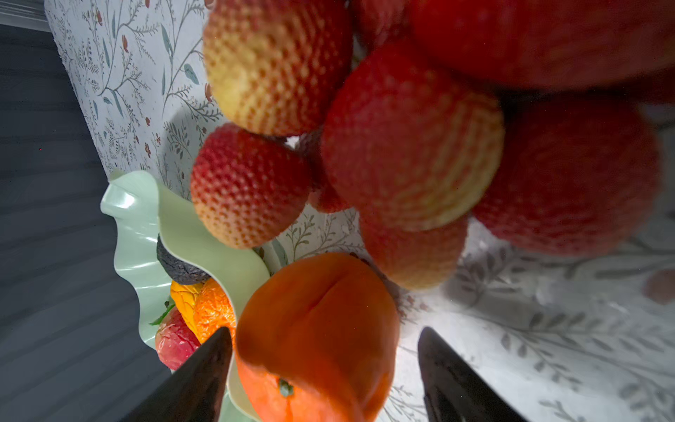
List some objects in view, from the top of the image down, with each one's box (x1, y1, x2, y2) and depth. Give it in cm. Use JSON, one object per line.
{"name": "red fruit", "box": [203, 0, 353, 136], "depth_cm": 4.8}
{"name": "red fruit", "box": [473, 96, 661, 256], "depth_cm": 4.4}
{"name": "red fruit", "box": [191, 124, 311, 249], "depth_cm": 6.3}
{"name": "red fruit", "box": [360, 215, 468, 290], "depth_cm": 7.1}
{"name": "dark avocado", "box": [156, 236, 211, 285], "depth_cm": 17.1}
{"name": "red fruit", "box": [155, 307, 200, 370], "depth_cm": 21.2}

